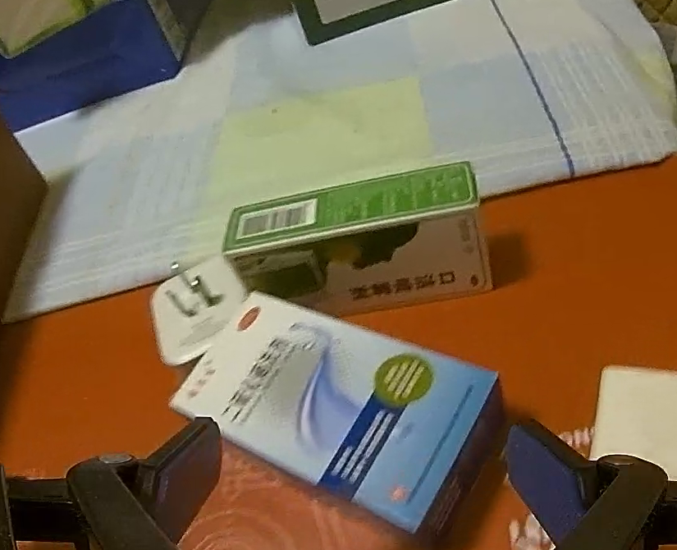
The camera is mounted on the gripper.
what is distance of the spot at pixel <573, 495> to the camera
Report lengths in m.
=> 0.093
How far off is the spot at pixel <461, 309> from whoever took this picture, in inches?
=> 11.2
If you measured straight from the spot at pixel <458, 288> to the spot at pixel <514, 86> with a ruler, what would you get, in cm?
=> 16.9
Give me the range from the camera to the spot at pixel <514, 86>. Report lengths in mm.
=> 376
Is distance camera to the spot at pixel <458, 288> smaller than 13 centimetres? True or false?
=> False.
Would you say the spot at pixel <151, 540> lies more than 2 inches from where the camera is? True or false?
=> True.
